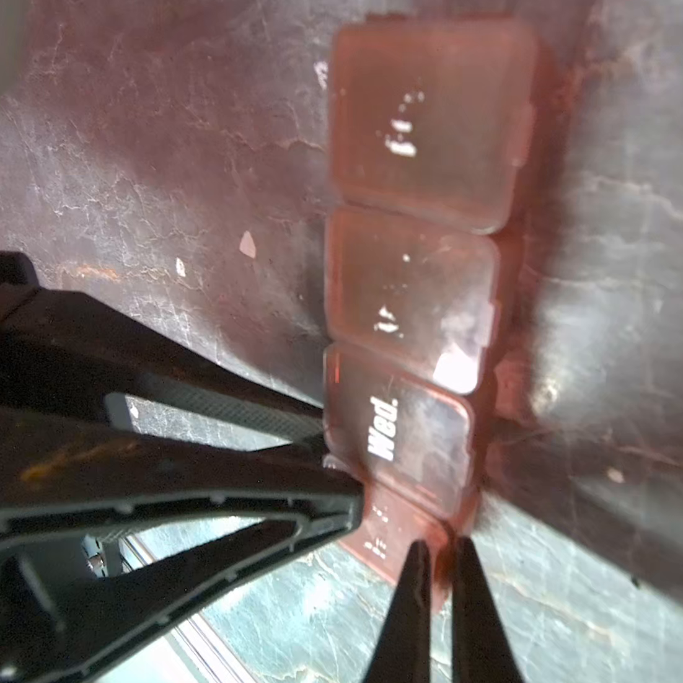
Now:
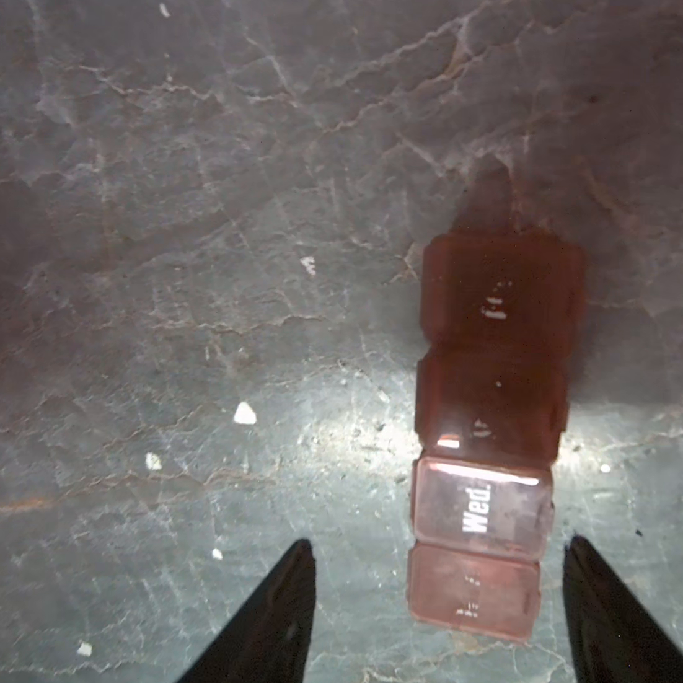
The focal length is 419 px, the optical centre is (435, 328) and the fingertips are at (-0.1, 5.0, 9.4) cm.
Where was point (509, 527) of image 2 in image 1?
[416, 463]
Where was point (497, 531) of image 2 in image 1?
[403, 464]
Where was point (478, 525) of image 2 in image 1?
[384, 449]
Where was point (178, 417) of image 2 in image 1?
[199, 229]
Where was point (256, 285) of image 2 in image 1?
[270, 92]
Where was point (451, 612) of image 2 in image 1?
[360, 542]
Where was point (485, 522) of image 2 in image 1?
[392, 448]
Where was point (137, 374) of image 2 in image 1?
[174, 173]
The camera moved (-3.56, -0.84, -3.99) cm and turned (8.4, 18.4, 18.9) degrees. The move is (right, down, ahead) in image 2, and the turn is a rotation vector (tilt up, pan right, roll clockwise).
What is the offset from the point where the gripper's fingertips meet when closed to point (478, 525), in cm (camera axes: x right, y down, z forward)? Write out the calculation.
In image 1: (384, 449)
Lens distortion: small
With the camera's turn undone = (384, 449) rotated by (-8.4, -18.4, -18.9) degrees = (293, 568)
Shift in x = 293 - 478 = -185 px
Pixels from centre = 293 - 435 = -142 px
Depth = (focal length · move right - pixels from centre · move ahead) / shift = (419 · (-3.56) - (-142) · (-3.99)) / (-185) = (-1491.64 - 566.58) / (-185) = -2058.22 / (-185) = 11.1 cm
Right of the camera ≈ 1.1 cm
Down from the camera ≈ 4.9 cm
From the fingertips = (right, down, depth) - fingertips = (1.1, 4.9, 11.1) - (-0.1, 5.0, 9.4) = (1.2, -0.1, 1.7) cm
Between the fingers? no
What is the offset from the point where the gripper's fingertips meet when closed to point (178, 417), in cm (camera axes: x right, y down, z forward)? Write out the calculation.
In image 1: (199, 229)
Lens distortion: small
With the camera's turn undone = (199, 229) rotated by (-8.4, -18.4, -18.9) degrees = (-37, 403)
Shift in x = -37 - 178 = -215 px
Pixels from centre = -37 - 435 = -472 px
Depth = (focal length · move right - pixels from centre · move ahead) / shift = (419 · (-3.56) - (-472) · (-3.99)) / (-215) = (-1491.64 - 1883.28) / (-215) = -3374.92 / (-215) = 15.7 cm
Right of the camera ≈ -9.7 cm
Down from the camera ≈ 3.1 cm
From the fingertips = (right, down, depth) - fingertips = (-9.7, 3.1, 15.7) - (-0.1, 5.0, 9.4) = (-9.6, -1.9, 6.3) cm
Between the fingers? no
